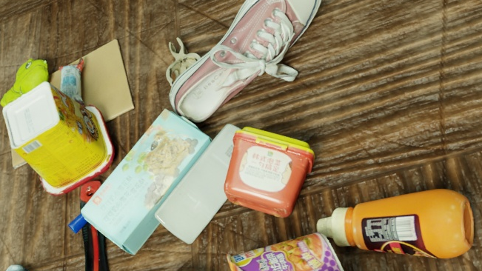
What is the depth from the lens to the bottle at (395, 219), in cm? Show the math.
Opposite edges: (316, 223), (474, 223)
Physical size across the line of sight: about 15.8 cm
Apparent size = 474 - 316 = 158 px
Focal length: about 680 px
Distance from the camera = focal length * physical size / apparent size = 680 * 15.8 / 158 = 68.0 cm
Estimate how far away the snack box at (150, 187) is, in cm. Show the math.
Opposite edges: (195, 125), (104, 236)
Physical size across the line of sight: about 17.8 cm
Apparent size = sqrt((195 - 104)^2 + (236 - 125)^2) = 144 px
Distance from the camera = focal length * physical size / apparent size = 680 * 17.8 / 144 = 84.1 cm
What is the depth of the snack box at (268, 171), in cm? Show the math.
Opposite edges: (232, 150), (310, 172)
Physical size across the line of sight: about 9.1 cm
Apparent size = sqrt((310 - 232)^2 + (172 - 150)^2) = 81 px
Distance from the camera = focal length * physical size / apparent size = 680 * 9.1 / 81 = 76.4 cm
